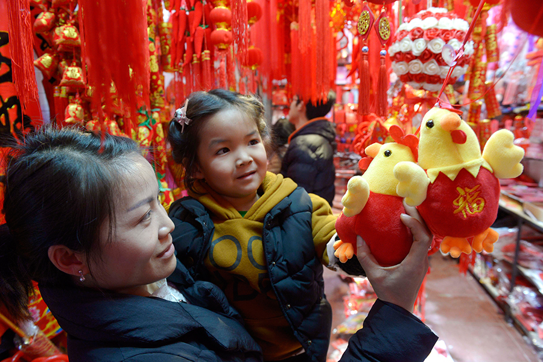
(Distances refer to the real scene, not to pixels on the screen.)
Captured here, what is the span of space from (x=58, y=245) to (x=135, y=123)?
0.23 metres

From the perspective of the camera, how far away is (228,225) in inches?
31.1

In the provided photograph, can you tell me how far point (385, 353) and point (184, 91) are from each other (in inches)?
45.5

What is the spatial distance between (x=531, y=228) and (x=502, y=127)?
0.64 m

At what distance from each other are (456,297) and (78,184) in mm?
2230

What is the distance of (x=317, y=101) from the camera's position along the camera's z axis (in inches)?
66.8

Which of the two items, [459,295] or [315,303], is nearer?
[315,303]

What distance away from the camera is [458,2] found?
111 centimetres

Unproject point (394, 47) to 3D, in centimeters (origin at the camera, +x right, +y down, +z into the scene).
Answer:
(37, -40, 98)

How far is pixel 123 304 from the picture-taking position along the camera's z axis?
0.51 metres

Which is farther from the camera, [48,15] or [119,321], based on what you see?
[48,15]

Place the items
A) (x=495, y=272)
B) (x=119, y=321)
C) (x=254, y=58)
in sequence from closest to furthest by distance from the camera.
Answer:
(x=119, y=321) → (x=254, y=58) → (x=495, y=272)

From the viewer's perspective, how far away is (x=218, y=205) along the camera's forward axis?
0.81 meters

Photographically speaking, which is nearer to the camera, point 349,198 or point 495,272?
point 349,198

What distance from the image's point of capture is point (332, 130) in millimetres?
1784

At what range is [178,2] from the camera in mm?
1211

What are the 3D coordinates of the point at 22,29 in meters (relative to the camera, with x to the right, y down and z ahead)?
(-0.42, -0.25, 0.55)

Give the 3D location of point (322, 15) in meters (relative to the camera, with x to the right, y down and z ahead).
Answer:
(0.16, -0.53, 1.05)

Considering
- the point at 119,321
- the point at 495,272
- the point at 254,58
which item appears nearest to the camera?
the point at 119,321

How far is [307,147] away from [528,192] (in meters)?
1.30

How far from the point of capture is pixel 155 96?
1191 mm

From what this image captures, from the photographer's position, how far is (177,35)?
4.01ft

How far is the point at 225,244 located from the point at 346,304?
1326 millimetres
